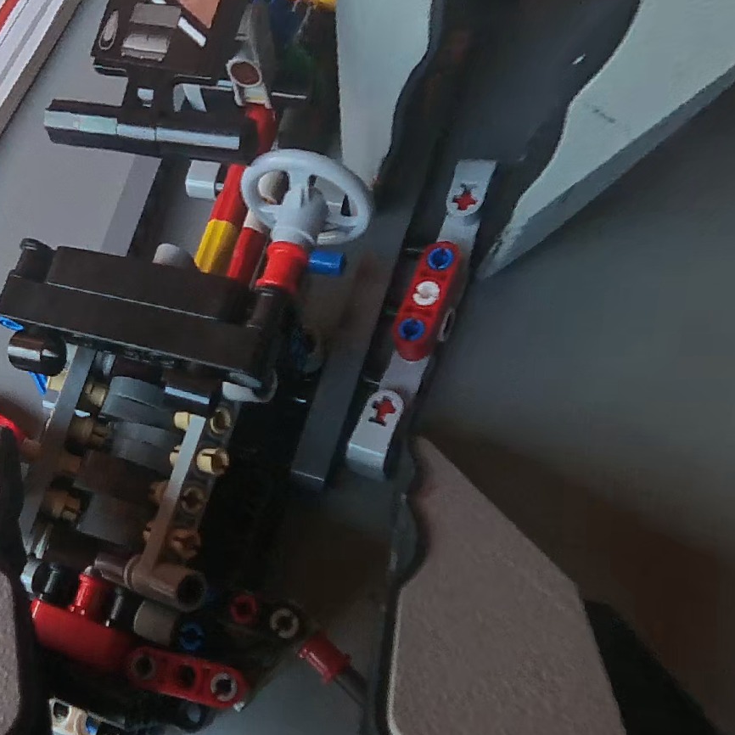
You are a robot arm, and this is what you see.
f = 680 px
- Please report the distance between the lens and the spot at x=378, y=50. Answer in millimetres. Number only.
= 138
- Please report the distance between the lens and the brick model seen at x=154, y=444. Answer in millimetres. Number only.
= 123
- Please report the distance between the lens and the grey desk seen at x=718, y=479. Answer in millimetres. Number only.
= 153
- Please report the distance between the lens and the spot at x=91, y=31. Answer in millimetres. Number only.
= 210
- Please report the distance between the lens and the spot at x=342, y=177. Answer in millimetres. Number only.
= 124
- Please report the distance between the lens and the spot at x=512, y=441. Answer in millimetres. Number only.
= 158
